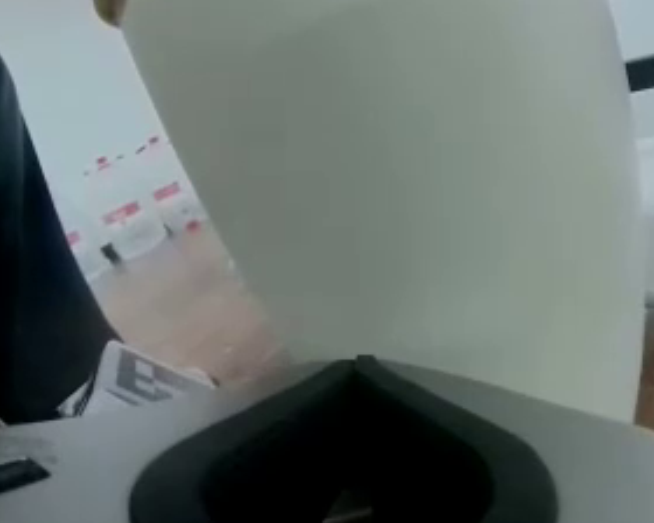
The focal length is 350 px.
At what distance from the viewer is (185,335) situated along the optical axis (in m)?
0.79

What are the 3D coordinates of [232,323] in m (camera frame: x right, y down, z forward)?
(-0.199, 0.133, 0.754)

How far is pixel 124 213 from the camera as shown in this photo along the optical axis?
204.6cm

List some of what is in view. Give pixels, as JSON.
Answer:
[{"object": "bin", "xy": [381, 52]}]

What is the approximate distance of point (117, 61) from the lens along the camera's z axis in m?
1.87

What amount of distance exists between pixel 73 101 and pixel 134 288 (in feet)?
4.50

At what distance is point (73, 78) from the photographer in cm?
174.4

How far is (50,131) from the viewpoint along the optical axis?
5.671 ft

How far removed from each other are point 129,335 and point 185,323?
0.724 feet

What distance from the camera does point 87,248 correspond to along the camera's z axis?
194.6cm

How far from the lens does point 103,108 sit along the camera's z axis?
6.183 feet

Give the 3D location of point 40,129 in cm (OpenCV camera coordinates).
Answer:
(-171.4, -68.4, 169.8)

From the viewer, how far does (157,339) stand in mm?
826
